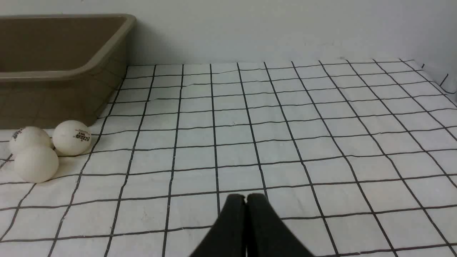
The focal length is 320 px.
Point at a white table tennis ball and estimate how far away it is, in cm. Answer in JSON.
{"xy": [72, 137], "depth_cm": 35.9}
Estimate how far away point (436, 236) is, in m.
0.279
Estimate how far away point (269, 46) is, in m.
0.562
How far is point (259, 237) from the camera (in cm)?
8.5
